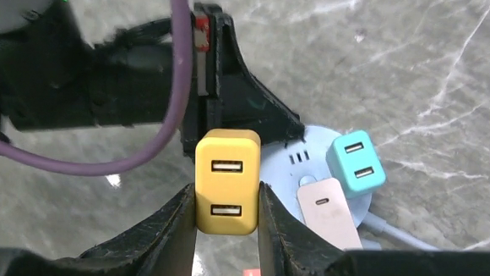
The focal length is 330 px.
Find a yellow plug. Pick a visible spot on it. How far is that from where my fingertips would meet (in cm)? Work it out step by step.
Where the fingertips would meet: pixel (226, 191), depth ~ 14.9 cm
Yellow plug: pixel (227, 179), depth ~ 12.9 cm
Forward = object depth - fingertip depth = 12.9 - 14.9 = -2.0 cm
Right of the fingertips ~ 0.1 cm
Down from the fingertips ~ -0.7 cm
Total distance = sqrt(forward**2 + right**2 + down**2) = sqrt((-2.0)**2 + 0.1**2 + (-0.7)**2) = 2.1 cm
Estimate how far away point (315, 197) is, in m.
0.208
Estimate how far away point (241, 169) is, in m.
0.129
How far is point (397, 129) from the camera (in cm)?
29.8
